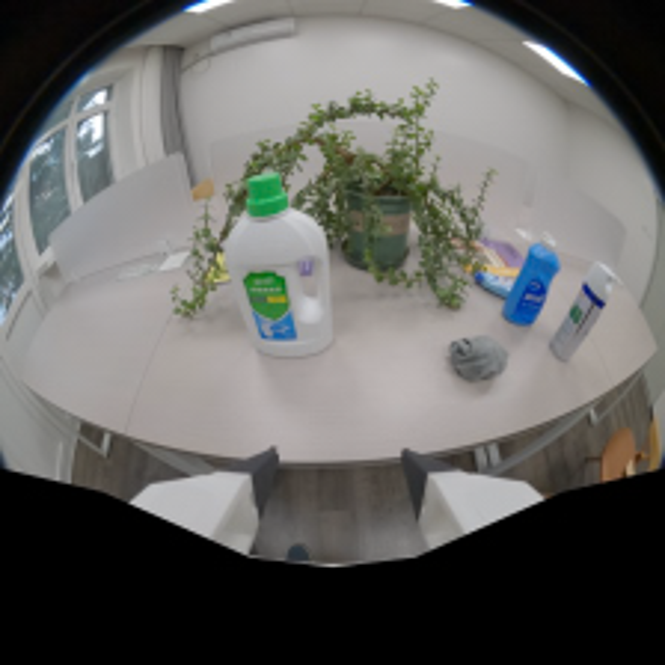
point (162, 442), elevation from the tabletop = 0.0 cm.
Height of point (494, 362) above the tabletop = 4.5 cm.
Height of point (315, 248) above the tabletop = 17.6 cm.
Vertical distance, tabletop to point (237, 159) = 23.7 cm.
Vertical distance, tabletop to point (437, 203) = 14.3 cm.
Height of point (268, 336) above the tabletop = 4.9 cm.
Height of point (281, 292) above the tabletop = 12.6 cm.
